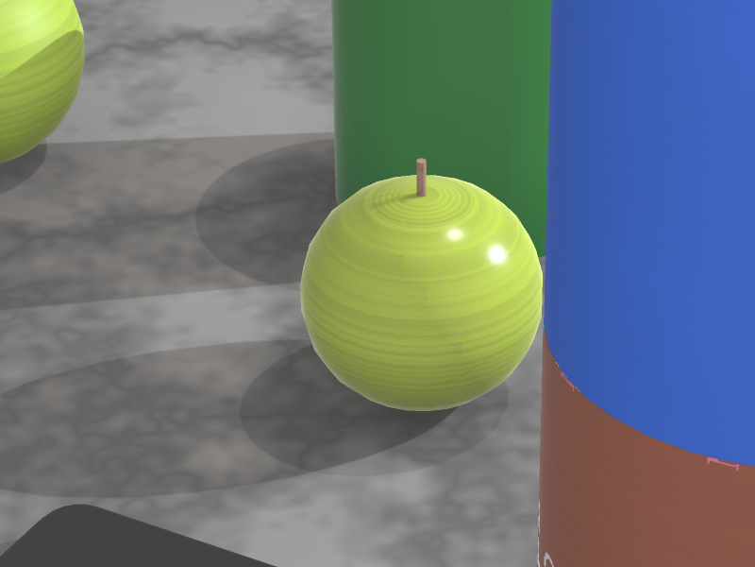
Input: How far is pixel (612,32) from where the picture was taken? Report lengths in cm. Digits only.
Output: 40.6
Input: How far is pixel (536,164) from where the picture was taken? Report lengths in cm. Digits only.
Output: 77.0
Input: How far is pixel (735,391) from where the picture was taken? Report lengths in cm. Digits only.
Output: 42.0
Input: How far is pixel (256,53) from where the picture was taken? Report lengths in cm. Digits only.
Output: 90.4
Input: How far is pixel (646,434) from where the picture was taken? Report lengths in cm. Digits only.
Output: 43.4
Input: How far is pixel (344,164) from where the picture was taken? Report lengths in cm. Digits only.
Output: 79.7
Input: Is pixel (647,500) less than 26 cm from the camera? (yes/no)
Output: no
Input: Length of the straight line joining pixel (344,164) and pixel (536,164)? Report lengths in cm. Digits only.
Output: 6.2
